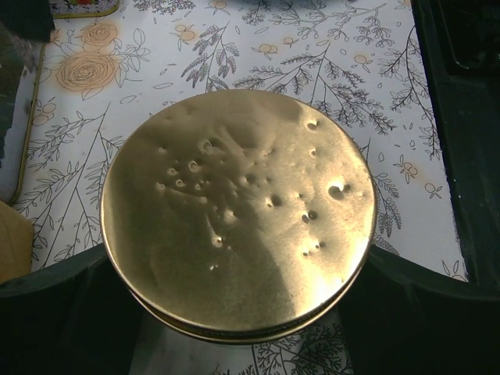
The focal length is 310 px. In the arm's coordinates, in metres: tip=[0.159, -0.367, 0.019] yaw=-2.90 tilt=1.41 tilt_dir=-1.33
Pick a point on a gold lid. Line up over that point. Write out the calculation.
Gold lid: at (238, 202)
Spot straight below the gripper: (241, 227)
Offset right in the picture ≈ -0.002 m
Offset up in the picture ≈ -0.019 m (measured in the arm's xy plane; from this camera angle, the point appears above the landing spot)
Picture right, in the arm's axes = (cos(yaw), sin(yaw)) = (cos(-2.90), sin(-2.90)) = (-0.971, -0.239)
Picture up, in the arm's axes = (-sin(yaw), cos(yaw)) = (0.239, -0.971)
Move = offset right × picture right + offset up × picture up = -0.002 × (-0.971, -0.239) + (-0.019) × (0.239, -0.971) = (-0.003, 0.019) m
Target = tip + move = (0.159, -0.367) + (-0.003, 0.019) = (0.156, -0.348) m
Length of the move = √((-0.003)² + 0.019²) = 0.019 m
Lined up already (within 0.02 m)? 0.019 < 0.02, so yes
